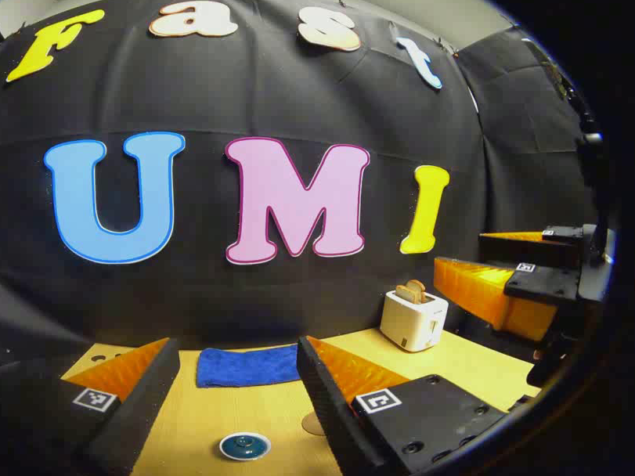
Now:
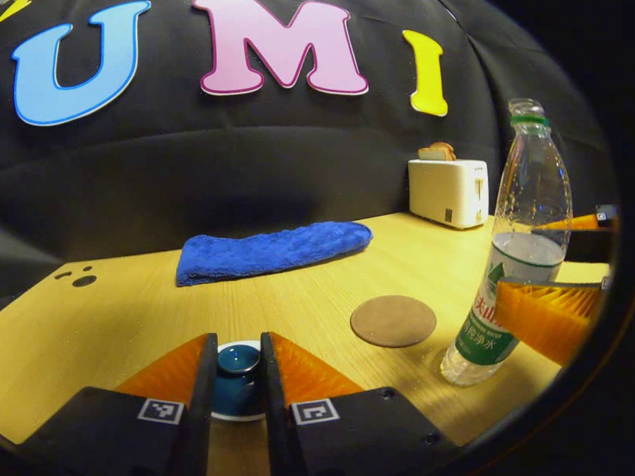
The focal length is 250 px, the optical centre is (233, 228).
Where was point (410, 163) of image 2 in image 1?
[387, 295]
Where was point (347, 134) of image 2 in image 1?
[335, 283]
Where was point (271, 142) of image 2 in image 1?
[275, 293]
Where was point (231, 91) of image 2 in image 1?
[249, 261]
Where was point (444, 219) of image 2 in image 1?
[400, 344]
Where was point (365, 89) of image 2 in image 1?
[360, 248]
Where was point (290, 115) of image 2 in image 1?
[293, 273]
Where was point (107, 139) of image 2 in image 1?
[147, 280]
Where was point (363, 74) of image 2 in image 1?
[362, 233]
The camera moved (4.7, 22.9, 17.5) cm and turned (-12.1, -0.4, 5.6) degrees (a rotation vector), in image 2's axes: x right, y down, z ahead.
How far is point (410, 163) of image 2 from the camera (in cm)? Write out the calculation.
Same point in image 1: (387, 295)
Lens distortion: too large to triangulate
Depth by eye ~ 47.8 cm
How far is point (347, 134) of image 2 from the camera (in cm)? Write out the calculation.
Same point in image 1: (335, 283)
Lens distortion: too large to triangulate
Depth by eye ~ 44.6 cm
